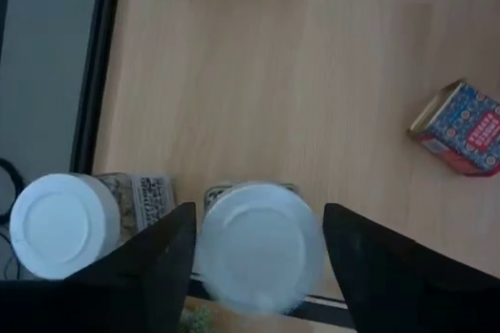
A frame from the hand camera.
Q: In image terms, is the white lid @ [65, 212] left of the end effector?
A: yes
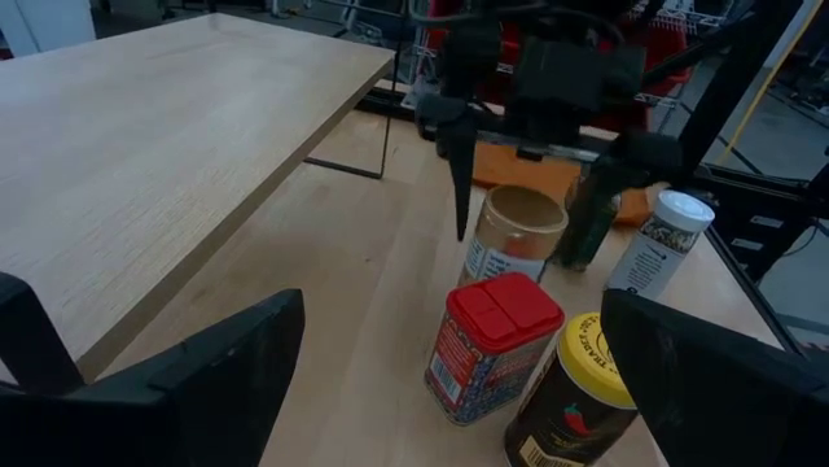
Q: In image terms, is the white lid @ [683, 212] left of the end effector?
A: no
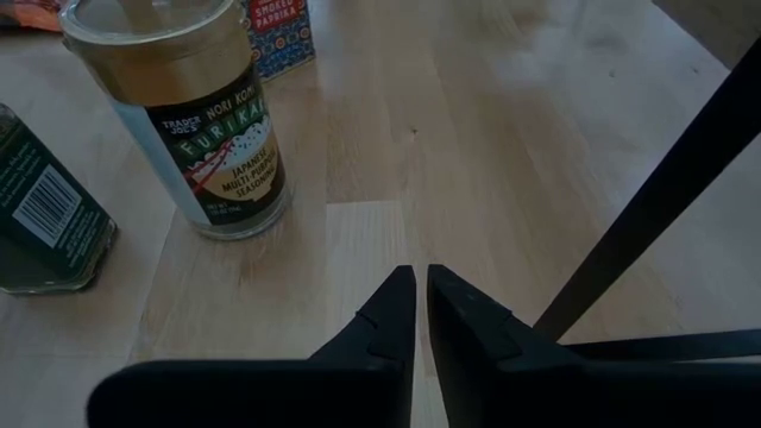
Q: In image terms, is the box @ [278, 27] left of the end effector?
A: yes
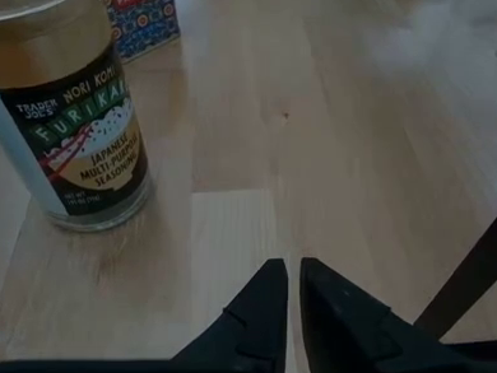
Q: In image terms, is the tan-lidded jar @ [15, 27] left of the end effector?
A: yes
